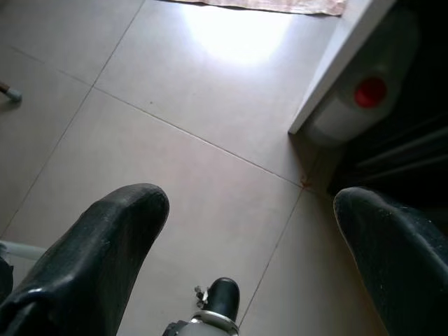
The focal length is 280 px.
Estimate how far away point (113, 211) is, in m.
0.071
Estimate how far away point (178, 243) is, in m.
0.631
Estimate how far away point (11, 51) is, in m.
0.791
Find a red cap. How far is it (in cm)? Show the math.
Position in the image: (371, 92)
Edges: (354, 92), (386, 92)
Size in the image = 386 - 354 = 32 px
Real size ≈ 4.6 cm
Distance from the camera = focal length · real size / size in the image = 280 · 4.6 / 32 = 40.2 cm
